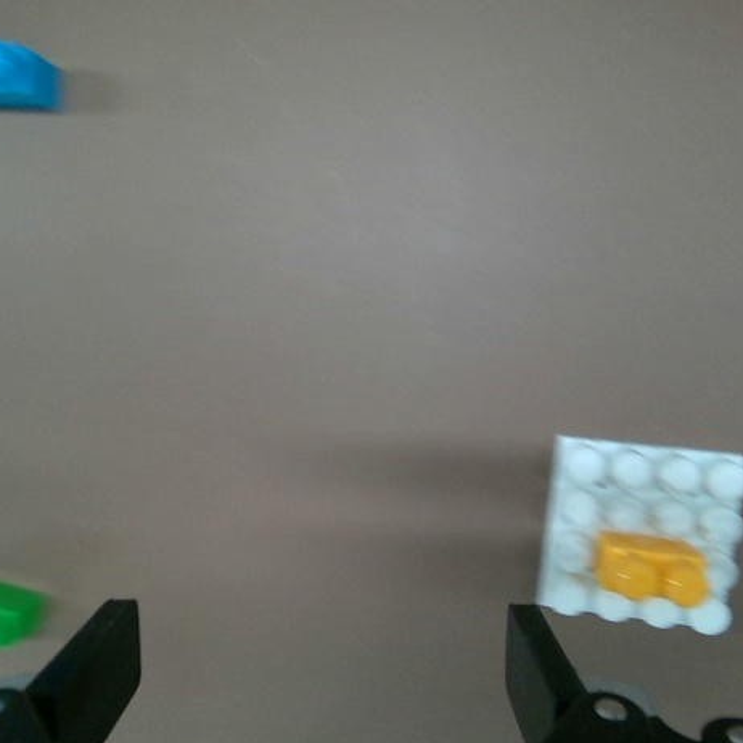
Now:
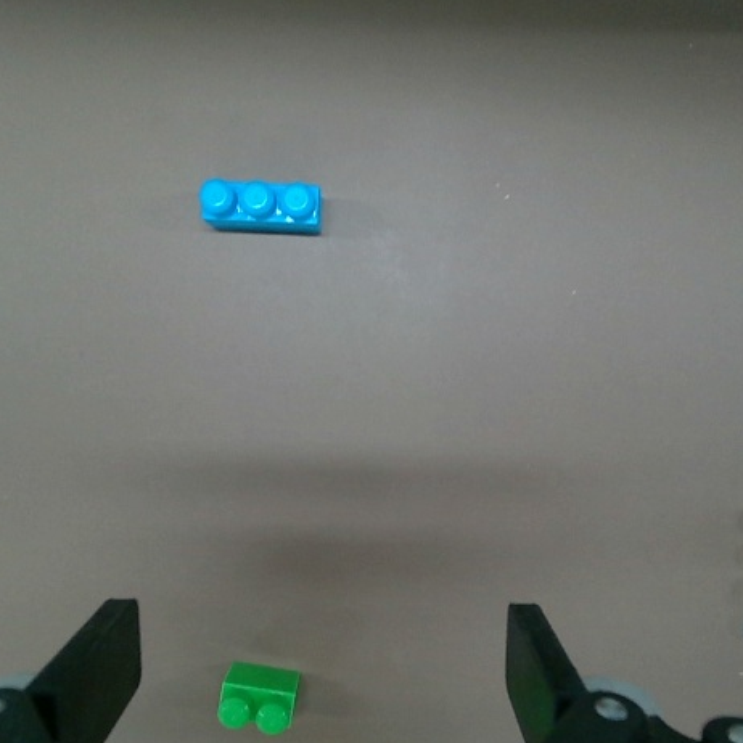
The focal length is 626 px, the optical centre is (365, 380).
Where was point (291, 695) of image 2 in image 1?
[14, 614]
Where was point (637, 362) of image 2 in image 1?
[409, 261]
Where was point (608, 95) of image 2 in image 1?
out of view
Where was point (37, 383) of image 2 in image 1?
out of view
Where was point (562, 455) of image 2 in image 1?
[318, 371]
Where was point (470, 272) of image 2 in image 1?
[215, 153]
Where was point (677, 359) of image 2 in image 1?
[459, 258]
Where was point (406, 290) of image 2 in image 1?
[146, 175]
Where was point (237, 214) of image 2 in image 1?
out of view
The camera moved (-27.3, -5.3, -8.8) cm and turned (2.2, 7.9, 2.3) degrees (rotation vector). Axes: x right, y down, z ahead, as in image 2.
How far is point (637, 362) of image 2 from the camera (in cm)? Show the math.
Match in image 1: (409, 261)
Lens distortion: small
With the camera's turn undone = (409, 261) rotated by (-2.2, -7.9, -2.3) degrees = (318, 286)
Disparity in x = 318 - 637 = -319 px
Pixels from centre = 318 - 365 = -47 px
Depth = (focal length * move right - pixels from centre * move ahead) / disparity = (626 * (-27.3) - (-47) * (-8.8)) / (-319) = (-17089.8 - 413.6) / (-319) = -17503.4 / (-319) = 54.9 cm
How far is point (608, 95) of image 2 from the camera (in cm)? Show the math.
Match in image 1: out of view, so can't triangulate
Estimated depth: about 53.0 cm
